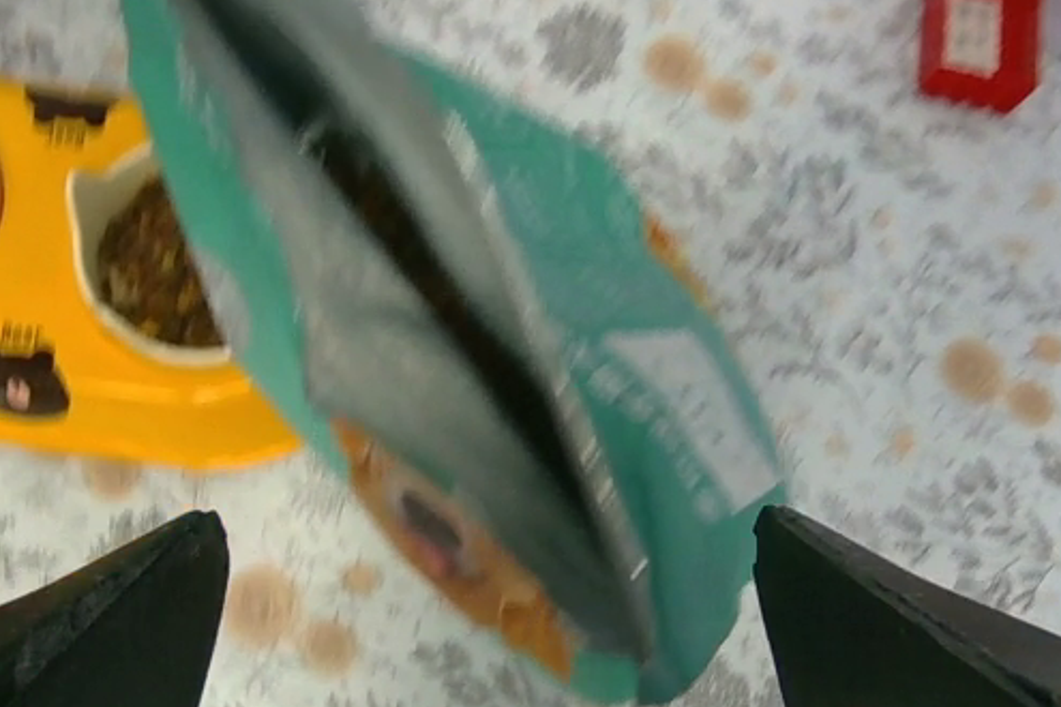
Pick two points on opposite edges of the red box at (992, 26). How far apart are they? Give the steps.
Real size ~ 7.7 cm
Opposite edges: (921, 21), (1041, 31)
Size in pixels = sqrt((1041 - 921)**2 + (31 - 21)**2) = 120 px
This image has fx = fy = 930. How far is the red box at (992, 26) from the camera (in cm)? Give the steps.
Depth = focal length * real size / size in pixels = 930 * 7.7 / 120 = 59.7 cm
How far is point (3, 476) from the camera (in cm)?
48.4
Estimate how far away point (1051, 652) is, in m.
0.09
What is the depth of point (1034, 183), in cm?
59.3
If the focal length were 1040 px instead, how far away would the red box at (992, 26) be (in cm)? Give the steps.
Depth = focal length * real size / size in pixels = 1040 * 7.7 / 120 = 66.7 cm
